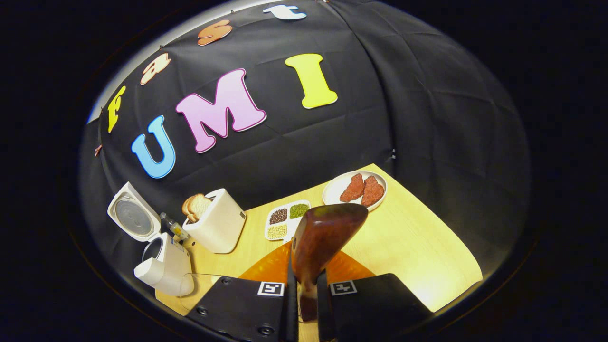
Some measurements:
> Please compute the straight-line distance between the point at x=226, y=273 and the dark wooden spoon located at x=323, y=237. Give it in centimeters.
46 cm
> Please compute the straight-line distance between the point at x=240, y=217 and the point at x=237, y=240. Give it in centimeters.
11 cm
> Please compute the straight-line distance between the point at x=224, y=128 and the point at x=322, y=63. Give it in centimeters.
55 cm
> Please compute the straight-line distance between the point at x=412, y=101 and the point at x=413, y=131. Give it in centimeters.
17 cm
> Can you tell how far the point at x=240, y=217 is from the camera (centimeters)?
52 cm
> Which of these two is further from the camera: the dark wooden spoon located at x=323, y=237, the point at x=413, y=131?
the point at x=413, y=131
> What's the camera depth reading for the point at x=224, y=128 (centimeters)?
54 cm
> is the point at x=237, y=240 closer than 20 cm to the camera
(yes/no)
no
